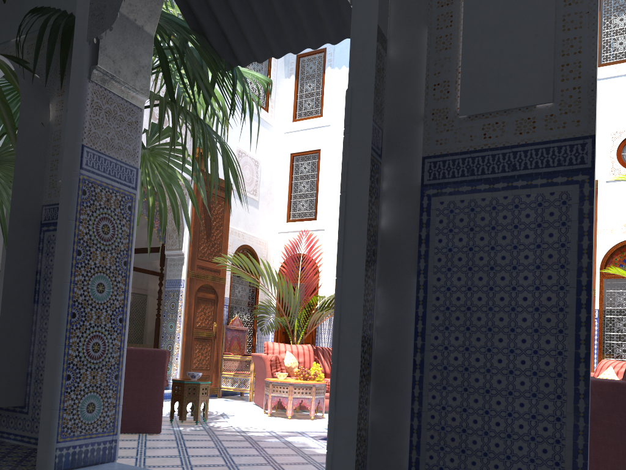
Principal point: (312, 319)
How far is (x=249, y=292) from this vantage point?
7129 mm

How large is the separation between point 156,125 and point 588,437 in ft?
10.2

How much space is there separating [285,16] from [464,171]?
160cm

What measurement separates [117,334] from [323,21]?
178 cm

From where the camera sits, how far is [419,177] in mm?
1658

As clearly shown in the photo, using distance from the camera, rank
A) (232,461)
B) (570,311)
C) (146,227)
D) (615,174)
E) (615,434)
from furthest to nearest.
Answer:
(146,227) > (615,174) > (232,461) > (615,434) > (570,311)

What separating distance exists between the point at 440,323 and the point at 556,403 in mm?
376

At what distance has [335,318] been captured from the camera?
142cm

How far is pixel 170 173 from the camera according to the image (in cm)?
389

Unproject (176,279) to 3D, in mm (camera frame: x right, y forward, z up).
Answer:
(-1488, 5860, 441)

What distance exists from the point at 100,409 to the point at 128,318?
38cm

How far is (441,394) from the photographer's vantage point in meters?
1.56

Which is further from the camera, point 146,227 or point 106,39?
point 146,227

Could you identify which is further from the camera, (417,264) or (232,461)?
(232,461)

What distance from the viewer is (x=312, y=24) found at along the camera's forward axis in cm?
263

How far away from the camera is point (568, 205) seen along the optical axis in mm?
1438

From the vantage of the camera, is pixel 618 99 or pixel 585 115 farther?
pixel 618 99

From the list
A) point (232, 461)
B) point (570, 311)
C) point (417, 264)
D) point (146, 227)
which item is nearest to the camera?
point (570, 311)

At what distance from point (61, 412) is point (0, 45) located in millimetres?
2075

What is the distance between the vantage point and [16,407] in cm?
247

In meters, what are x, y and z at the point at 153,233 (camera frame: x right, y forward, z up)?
(-2.72, 9.16, 1.47)

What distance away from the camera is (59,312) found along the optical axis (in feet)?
6.39

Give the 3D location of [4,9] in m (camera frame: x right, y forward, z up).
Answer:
(-1.60, 2.78, 1.61)
